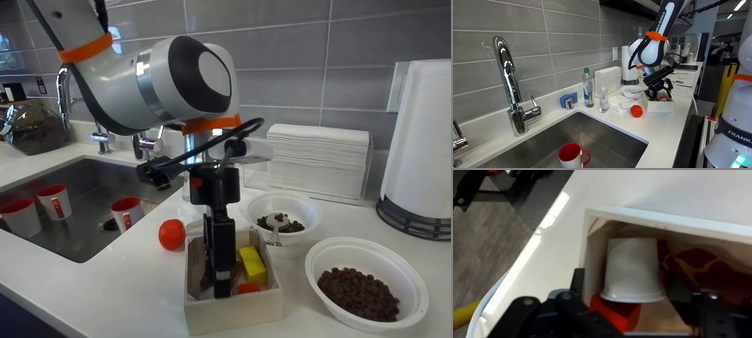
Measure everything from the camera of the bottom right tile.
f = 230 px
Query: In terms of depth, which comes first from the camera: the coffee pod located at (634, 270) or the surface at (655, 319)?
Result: Measured from the camera, the closer of the coffee pod located at (634, 270) and the surface at (655, 319) is the coffee pod located at (634, 270).
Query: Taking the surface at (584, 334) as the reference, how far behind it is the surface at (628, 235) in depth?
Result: With the surface at (584, 334) set to zero depth, the surface at (628, 235) sits at 10.0 cm.
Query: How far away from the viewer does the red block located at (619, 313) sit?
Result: From the lens, the red block located at (619, 313) is about 17.3 cm away.
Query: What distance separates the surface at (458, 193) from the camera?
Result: The camera is separated from the surface at (458, 193) by 25.4 cm.
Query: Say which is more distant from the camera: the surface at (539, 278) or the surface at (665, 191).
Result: In this photo, of the surface at (539, 278) and the surface at (665, 191), the more distant one is the surface at (539, 278).
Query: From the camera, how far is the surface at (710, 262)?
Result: The distance from the camera to the surface at (710, 262) is 17.7 cm.
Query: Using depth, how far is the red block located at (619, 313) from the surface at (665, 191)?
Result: The estimated distance from the surface at (665, 191) to the red block located at (619, 313) is 10.2 cm.
